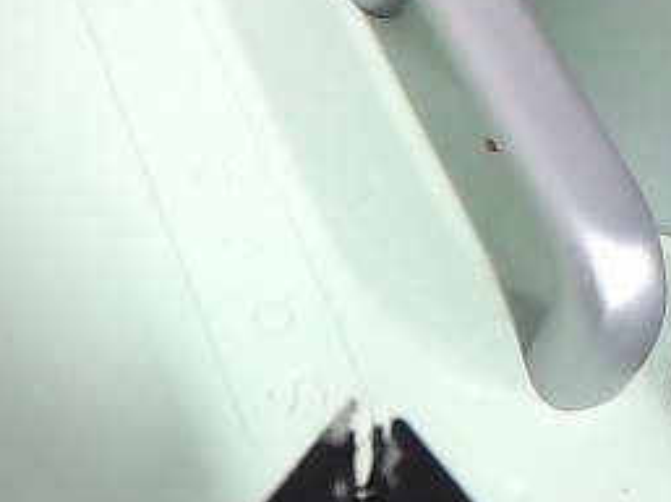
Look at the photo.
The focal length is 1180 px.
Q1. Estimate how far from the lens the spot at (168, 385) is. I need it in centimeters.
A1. 23.1 cm

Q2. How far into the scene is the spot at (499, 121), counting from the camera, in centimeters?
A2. 24.9 cm

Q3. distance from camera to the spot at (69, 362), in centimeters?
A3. 22.8 cm

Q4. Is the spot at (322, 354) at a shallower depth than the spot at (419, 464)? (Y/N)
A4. N

